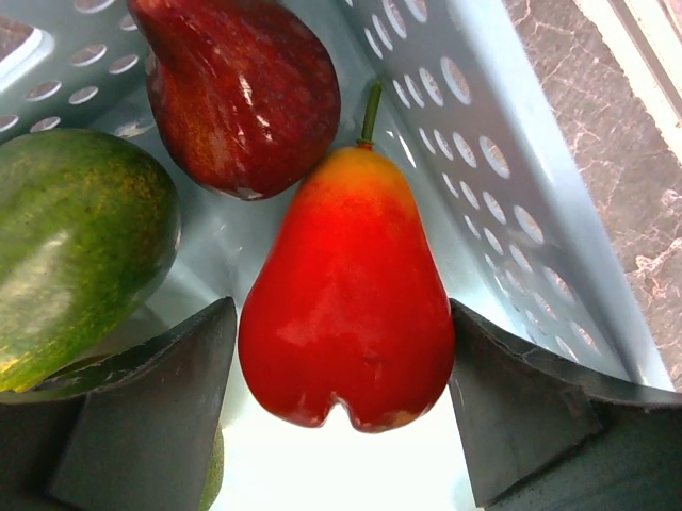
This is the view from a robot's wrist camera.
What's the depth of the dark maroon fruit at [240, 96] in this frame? Roughly 8.9 centimetres.
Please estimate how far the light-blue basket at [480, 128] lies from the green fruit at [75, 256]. Best guess: 9.2 centimetres.
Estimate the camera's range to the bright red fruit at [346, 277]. I'd estimate 10.3 centimetres.
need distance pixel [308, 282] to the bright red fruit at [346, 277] 1.0 centimetres
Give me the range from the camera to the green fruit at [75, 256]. I'd estimate 9.5 centimetres.
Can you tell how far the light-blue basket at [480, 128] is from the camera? 7.6 centimetres from the camera.
